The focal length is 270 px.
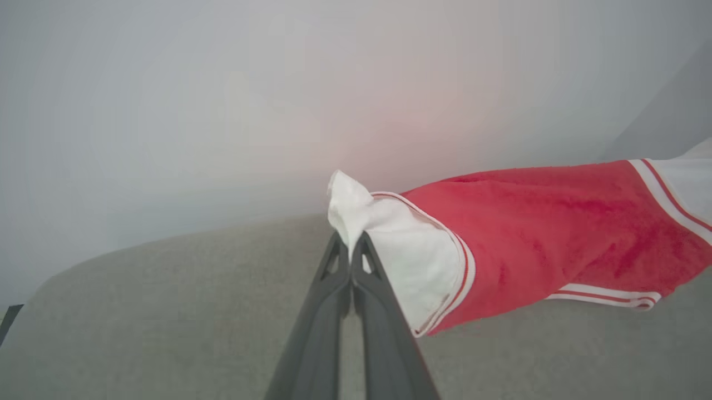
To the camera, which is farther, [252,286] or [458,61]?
[458,61]

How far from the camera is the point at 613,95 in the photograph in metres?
0.428

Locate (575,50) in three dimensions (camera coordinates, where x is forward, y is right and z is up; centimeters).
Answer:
(35.1, 29.2, 18.6)

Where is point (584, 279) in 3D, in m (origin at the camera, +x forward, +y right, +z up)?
(0.264, 0.228, -0.090)

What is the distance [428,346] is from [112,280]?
30.2 centimetres

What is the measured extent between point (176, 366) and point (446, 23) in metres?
0.408

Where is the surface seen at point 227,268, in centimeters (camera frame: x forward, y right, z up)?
(26.2, -12.5, -7.6)

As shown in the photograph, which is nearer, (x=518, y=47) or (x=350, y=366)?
(x=350, y=366)

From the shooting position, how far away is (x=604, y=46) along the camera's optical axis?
354 millimetres

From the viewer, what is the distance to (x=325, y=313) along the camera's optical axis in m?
0.063

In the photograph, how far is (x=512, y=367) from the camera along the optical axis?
210 mm

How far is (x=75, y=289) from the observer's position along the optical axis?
0.253 meters

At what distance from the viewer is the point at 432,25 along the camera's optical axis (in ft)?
0.949

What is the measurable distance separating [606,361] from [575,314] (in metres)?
0.049

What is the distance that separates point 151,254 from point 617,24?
24.28 inches

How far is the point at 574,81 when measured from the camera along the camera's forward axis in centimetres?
39.1

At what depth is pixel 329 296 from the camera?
0.223ft

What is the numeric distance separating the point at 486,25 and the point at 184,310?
422 millimetres

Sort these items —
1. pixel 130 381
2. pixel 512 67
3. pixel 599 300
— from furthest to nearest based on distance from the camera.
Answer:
pixel 512 67, pixel 599 300, pixel 130 381

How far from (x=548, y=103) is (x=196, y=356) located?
1.781ft

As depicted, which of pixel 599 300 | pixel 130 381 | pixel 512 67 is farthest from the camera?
pixel 512 67

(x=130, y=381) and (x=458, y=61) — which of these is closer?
(x=130, y=381)

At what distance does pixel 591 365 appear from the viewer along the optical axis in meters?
0.212
